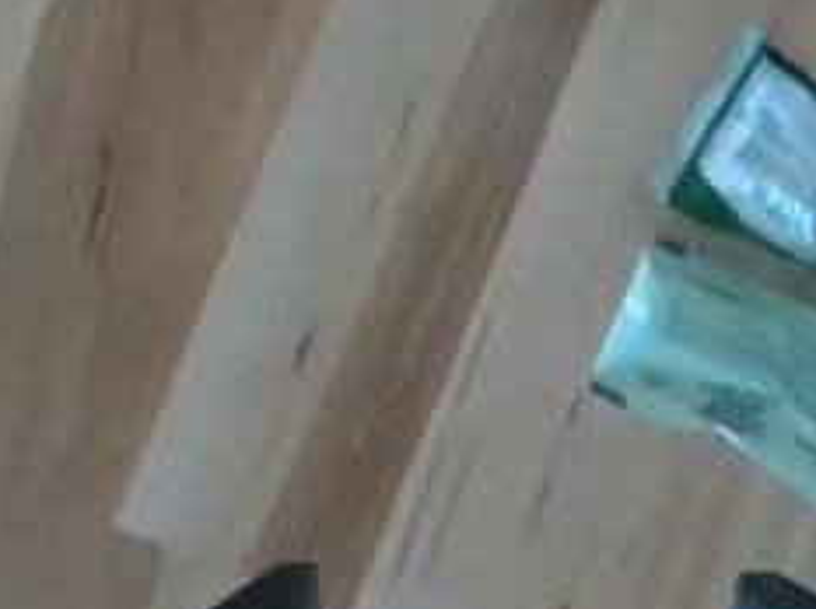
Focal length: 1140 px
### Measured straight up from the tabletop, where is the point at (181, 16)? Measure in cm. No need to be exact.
about 0cm

